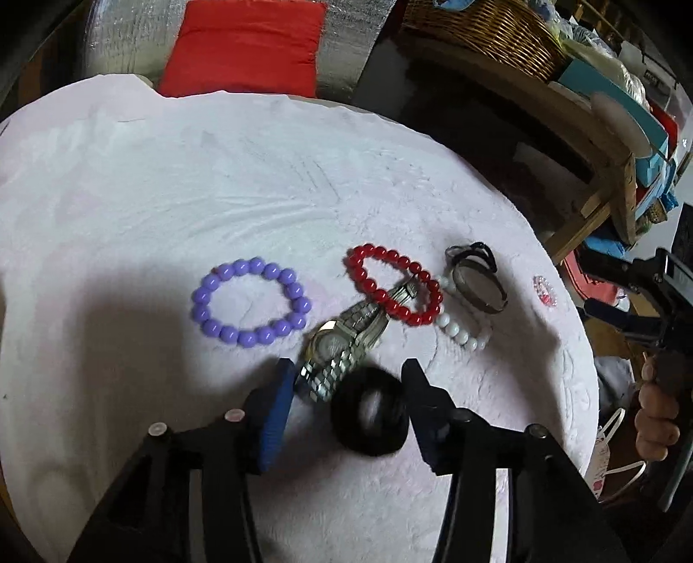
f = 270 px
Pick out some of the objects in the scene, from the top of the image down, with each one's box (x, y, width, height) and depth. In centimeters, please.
1. black bracelet: [446, 242, 51, 32]; 25.1 cm
2. red bead bracelet: [346, 243, 97, 83]; 17.2 cm
3. purple bead bracelet: [191, 257, 121, 91]; 11.9 cm
4. white bead bracelet: [435, 275, 57, 77]; 17.2 cm
5. silver wristwatch: [296, 279, 122, 123]; 13.2 cm
6. black hair tie: [330, 367, 79, 90]; 10.3 cm

